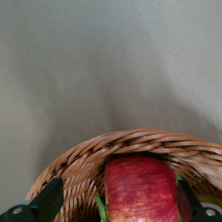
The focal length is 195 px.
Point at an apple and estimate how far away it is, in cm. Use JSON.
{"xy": [140, 195], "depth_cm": 13.5}
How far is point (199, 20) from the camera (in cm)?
18.3
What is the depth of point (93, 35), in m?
0.196
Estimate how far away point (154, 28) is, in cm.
18.8
